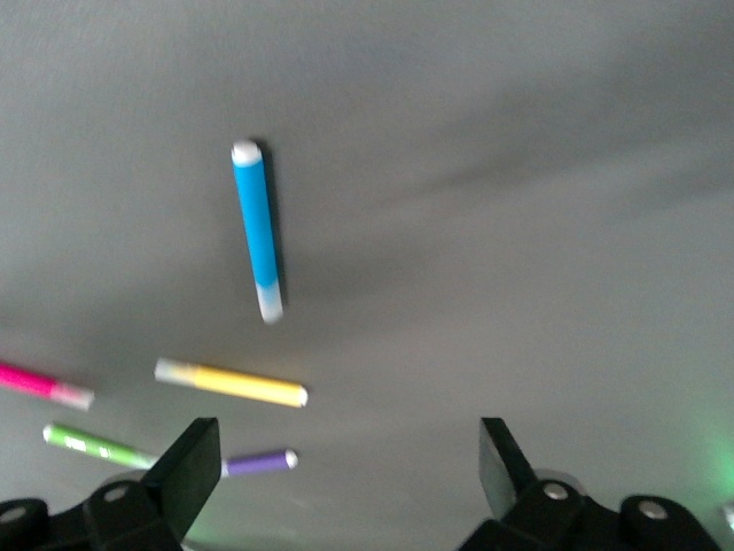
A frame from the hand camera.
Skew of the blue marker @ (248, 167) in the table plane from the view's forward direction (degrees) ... 2
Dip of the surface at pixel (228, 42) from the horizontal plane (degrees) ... 0
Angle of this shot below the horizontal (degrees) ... 45
